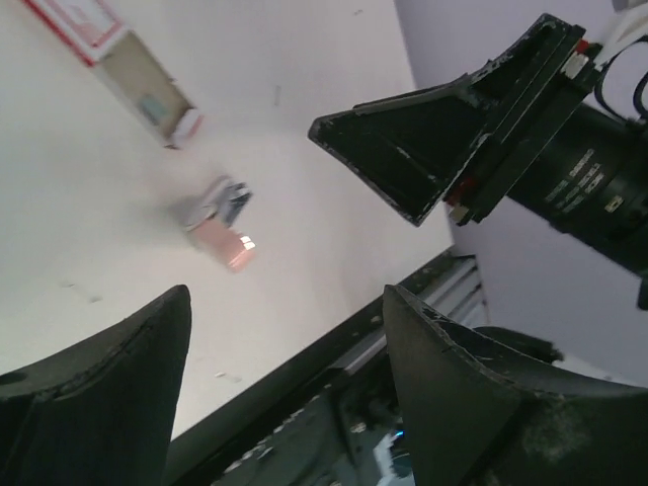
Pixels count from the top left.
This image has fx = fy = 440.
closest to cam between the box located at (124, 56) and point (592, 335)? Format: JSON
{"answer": "box located at (124, 56)"}
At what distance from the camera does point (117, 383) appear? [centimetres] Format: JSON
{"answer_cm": 8.1}
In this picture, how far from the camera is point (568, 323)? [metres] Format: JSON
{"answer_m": 0.653}
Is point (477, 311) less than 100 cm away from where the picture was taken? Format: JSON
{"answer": true}
